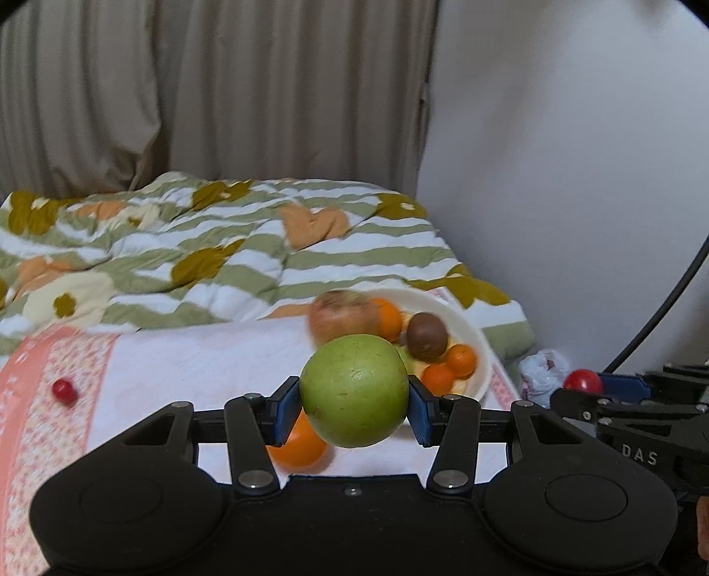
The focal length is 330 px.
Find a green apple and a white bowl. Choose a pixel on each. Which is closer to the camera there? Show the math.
Green apple: pixel (353, 383), depth: about 12.4 cm
White bowl: pixel (414, 301), depth: about 43.0 cm
Comparison: 12.4 < 43.0
Answer: green apple
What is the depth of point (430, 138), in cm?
121.9
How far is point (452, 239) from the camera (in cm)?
119.6
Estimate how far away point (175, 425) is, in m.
0.082
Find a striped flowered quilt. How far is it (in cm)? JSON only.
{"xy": [183, 251], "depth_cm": 79.4}
